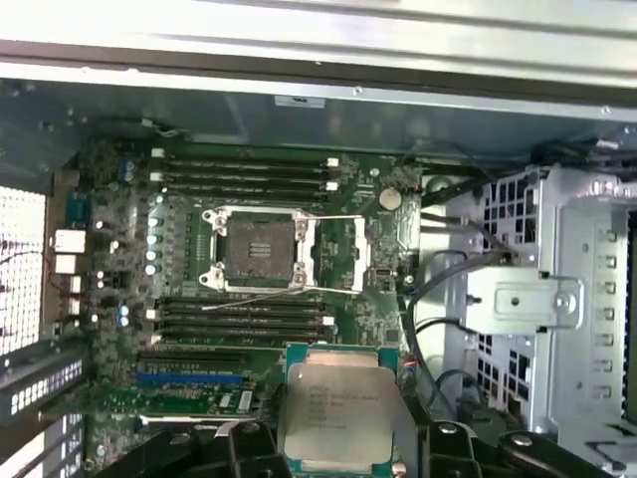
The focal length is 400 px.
Distance (the square black processor socket at pixel (257,250), the green motherboard at pixel (378,300)): 0.118 m
the cpu at pixel (333,412)–the spot at (52,414) distance: 0.238 m
depth at the cpu at pixel (333,412): 0.155 m
more distant: the spot at (222,64) or the spot at (429,34): The spot at (429,34)
